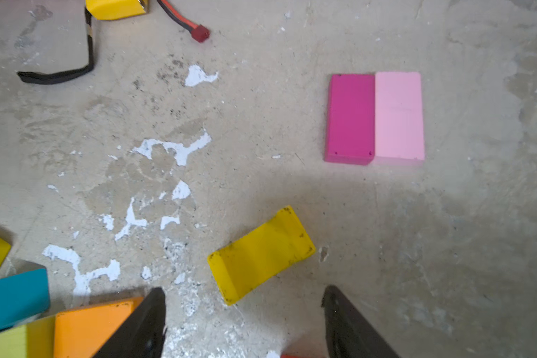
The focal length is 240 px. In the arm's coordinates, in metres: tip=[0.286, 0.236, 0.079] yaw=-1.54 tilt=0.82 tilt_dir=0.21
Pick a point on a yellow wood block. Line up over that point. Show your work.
Yellow wood block: at (256, 257)
Going straight down, the gripper lands at: (256, 285)
Error right in the image ~ 0.000 m
Error up in the image ~ 0.015 m
Image right, in the arm's axes = (cos(yaw), sin(yaw)) = (cos(-1.54), sin(-1.54)) = (0.031, -1.000)
Image up, in the arm's axes = (-sin(yaw), cos(yaw)) = (1.000, 0.031)
Move = error right * image right + error up * image up = 0.000 * (0.031, -1.000) + 0.015 * (1.000, 0.031) = (0.015, 0.000) m
Goal = tip + move = (0.286, 0.236) + (0.015, 0.000) = (0.301, 0.236) m
Length of the move = sqrt(0.015**2 + 0.000**2) = 0.015 m
Lined up already (within 0.02 m)? 0.015 < 0.02, so yes
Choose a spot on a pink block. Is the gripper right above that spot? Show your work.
Pink block: at (349, 137)
Going straight down, the gripper lands at: (256, 285)
Error right in the image ~ 0.066 m
Error up in the image ~ 0.085 m
Image right, in the arm's axes = (cos(yaw), sin(yaw)) = (cos(-1.54), sin(-1.54)) = (0.031, -1.000)
Image up, in the arm's axes = (-sin(yaw), cos(yaw)) = (1.000, 0.031)
Move = error right * image right + error up * image up = 0.066 * (0.031, -1.000) + 0.085 * (1.000, 0.031) = (0.087, -0.063) m
Goal = tip + move = (0.286, 0.236) + (0.087, -0.063) = (0.373, 0.173) m
Length of the move = sqrt(0.087**2 + (-0.063)**2) = 0.107 m
Lined up (within 0.02 m)? 0.107 >= 0.02, so no
